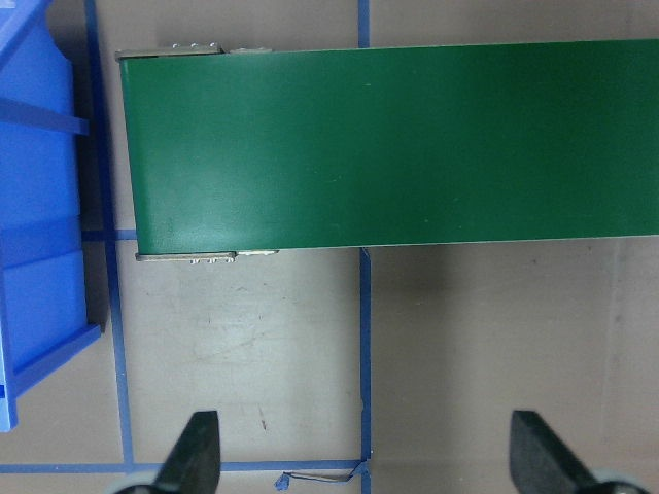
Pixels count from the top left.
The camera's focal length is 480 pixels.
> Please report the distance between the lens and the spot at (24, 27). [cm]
33.2
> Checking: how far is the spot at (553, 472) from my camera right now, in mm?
117
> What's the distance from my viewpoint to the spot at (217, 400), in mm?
470
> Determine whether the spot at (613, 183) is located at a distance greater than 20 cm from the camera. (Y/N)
Y
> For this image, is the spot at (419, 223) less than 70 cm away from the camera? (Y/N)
Y
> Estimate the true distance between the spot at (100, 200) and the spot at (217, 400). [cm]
22.1
